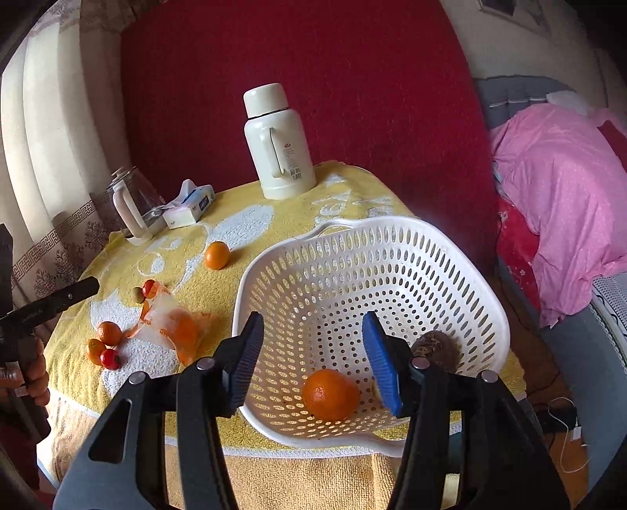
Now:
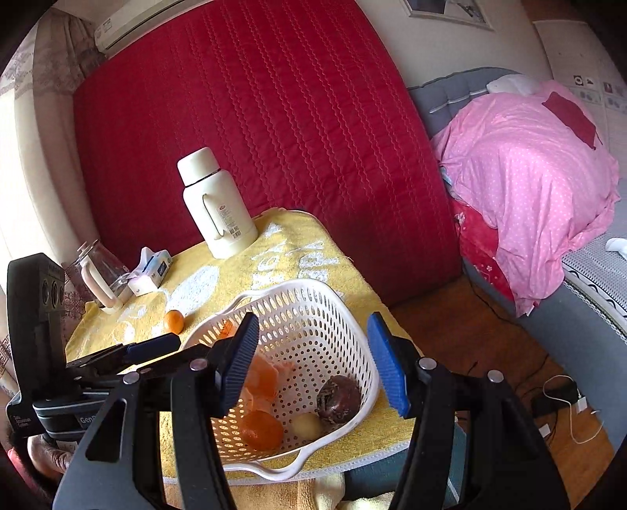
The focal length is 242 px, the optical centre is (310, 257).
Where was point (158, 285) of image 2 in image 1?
[197, 219]
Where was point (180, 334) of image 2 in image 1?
[223, 270]
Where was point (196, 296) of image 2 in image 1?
[245, 232]
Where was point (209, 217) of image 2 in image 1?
[272, 152]
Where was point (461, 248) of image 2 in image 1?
[498, 245]
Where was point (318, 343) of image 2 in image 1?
[400, 294]
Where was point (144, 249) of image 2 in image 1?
[186, 182]
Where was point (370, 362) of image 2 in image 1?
[492, 315]
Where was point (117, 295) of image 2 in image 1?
[148, 226]
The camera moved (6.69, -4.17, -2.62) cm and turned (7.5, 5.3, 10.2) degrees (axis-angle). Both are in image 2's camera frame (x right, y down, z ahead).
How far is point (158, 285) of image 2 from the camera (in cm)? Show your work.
Same point in image 1: (197, 219)
Lens distortion: too large to triangulate
Estimated depth ≈ 52.3 cm
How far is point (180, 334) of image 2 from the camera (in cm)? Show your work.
Same point in image 1: (223, 270)
Lens distortion: too large to triangulate
Estimated depth ≈ 34.6 cm
